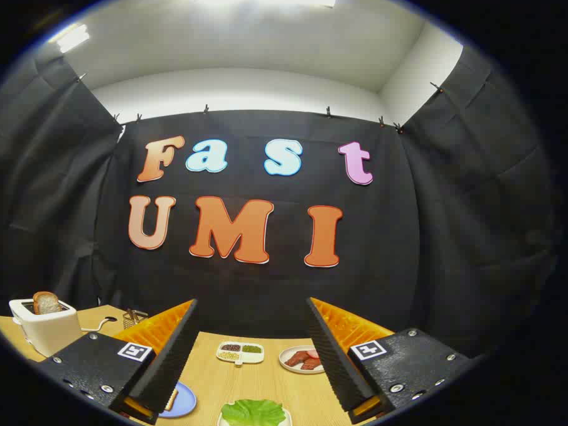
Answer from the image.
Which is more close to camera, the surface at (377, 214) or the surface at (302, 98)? surface at (377, 214)
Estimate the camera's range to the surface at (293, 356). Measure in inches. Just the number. 20.1
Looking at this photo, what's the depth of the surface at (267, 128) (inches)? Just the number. 43.7
